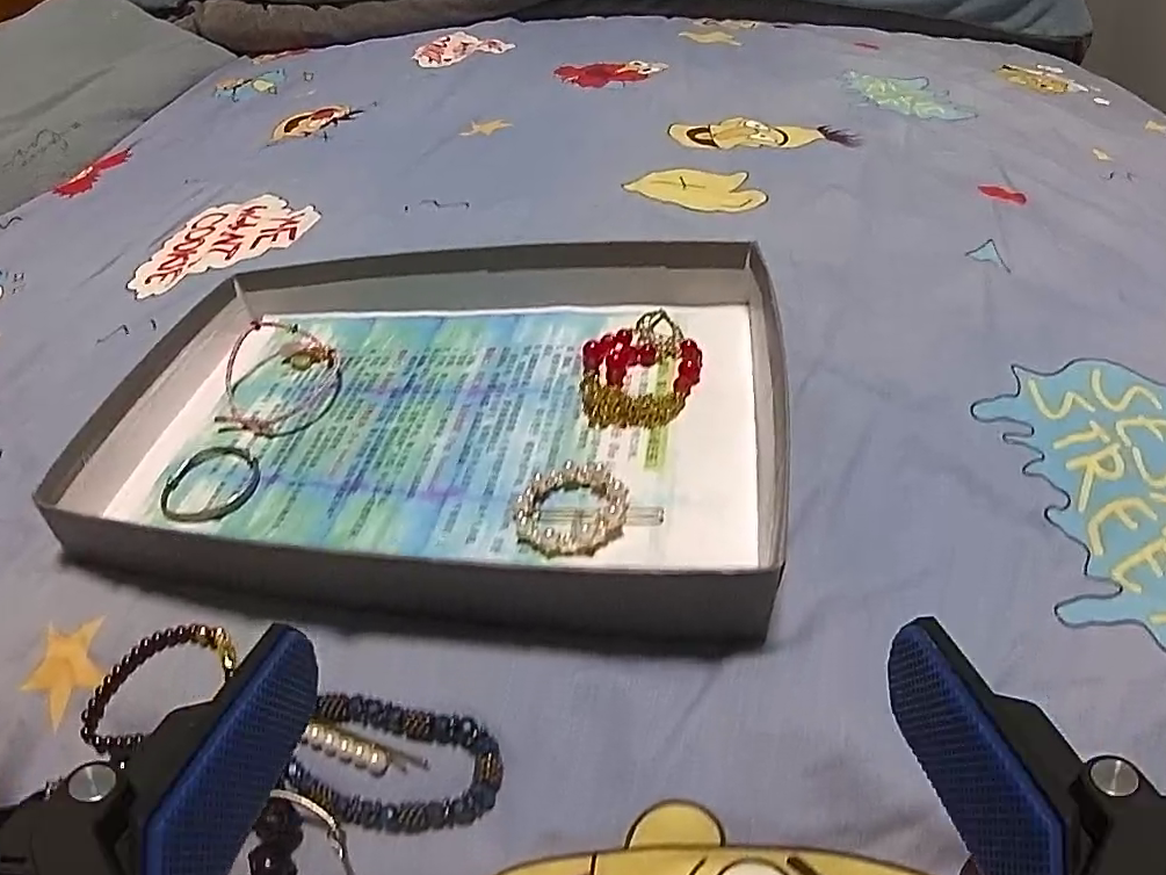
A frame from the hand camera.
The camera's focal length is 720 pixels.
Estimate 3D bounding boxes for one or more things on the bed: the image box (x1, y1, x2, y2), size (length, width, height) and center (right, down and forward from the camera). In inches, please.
- gray shallow box: [35, 241, 789, 642], [12.5, 8.0, 1.2], [-3.0, -0.6, 11.3] in

